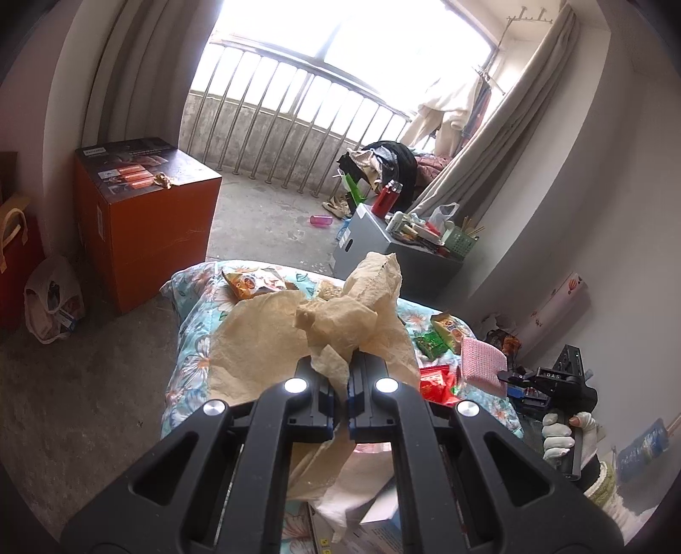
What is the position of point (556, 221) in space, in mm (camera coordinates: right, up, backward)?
(1321, 308, -1200)

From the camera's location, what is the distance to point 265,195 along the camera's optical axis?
1878 millimetres

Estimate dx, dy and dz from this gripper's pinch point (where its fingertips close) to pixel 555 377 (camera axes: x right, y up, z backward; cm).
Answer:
(31.1, -12.0, -13.5)

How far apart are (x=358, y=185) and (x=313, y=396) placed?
5.623 feet

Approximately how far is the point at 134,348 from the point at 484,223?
5.846 feet

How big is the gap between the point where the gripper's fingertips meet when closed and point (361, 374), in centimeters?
4.2

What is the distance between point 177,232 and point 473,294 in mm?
1489

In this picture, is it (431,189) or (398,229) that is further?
(431,189)

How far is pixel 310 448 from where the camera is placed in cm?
9.0

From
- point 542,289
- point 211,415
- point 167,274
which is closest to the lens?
point 211,415

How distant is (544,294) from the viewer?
144.9 centimetres

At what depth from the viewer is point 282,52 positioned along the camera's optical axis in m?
1.432

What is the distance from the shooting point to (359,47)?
164.4 centimetres

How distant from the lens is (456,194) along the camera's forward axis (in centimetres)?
139.1

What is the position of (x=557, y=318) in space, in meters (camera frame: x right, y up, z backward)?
(1.349, -0.296, -1.214)

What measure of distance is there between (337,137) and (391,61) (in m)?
0.926

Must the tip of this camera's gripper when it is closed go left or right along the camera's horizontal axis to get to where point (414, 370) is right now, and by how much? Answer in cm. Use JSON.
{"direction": "right", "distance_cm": 3.3}

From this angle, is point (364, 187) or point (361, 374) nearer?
point (361, 374)

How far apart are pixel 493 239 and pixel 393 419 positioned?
1.531 m

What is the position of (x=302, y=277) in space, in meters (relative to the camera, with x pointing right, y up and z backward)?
(-0.072, -0.010, -0.466)

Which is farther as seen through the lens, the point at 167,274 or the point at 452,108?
the point at 452,108

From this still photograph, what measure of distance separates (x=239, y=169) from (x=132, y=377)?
1859 mm

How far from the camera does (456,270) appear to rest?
1.377 meters

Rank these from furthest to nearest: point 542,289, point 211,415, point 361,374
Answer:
point 542,289 > point 361,374 > point 211,415

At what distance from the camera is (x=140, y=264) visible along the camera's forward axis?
647 millimetres

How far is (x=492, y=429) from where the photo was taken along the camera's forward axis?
5.6 centimetres

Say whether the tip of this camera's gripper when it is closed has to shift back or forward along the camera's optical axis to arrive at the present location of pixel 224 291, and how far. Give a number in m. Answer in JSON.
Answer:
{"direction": "forward", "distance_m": 0.234}
